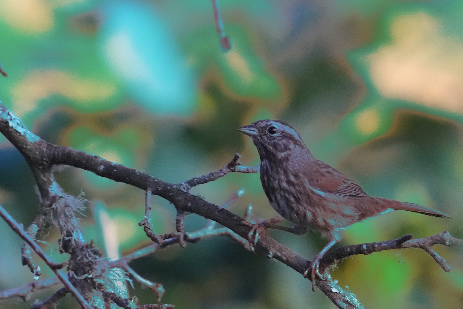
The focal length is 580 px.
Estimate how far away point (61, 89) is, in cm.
41.9
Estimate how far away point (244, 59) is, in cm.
42.4
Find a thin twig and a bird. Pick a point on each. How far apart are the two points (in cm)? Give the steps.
Thin twig: at (220, 172), depth: about 31.5 cm
Bird: at (314, 189), depth: about 34.7 cm
Difference across the image: about 5.7 cm
Depth difference = 34.7 - 31.5 = 3.2 cm
Distance = sqrt(difference across the image^2 + depth difference^2) = sqrt(5.7^2 + 3.2^2) = 6.5 cm
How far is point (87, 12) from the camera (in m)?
0.417
